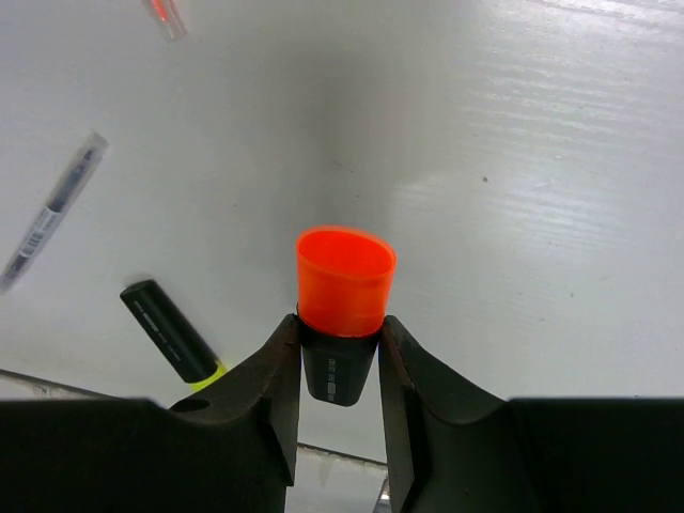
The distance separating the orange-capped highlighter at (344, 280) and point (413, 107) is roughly 8.8 cm.
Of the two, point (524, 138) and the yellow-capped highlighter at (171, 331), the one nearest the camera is point (524, 138).
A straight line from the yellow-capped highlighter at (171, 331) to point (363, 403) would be 13.1 cm long.
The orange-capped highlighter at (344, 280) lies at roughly 11.4 cm from the camera.
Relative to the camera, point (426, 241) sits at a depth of 20.0 cm.
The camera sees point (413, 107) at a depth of 16.6 cm.
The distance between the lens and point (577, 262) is 19.3 cm.
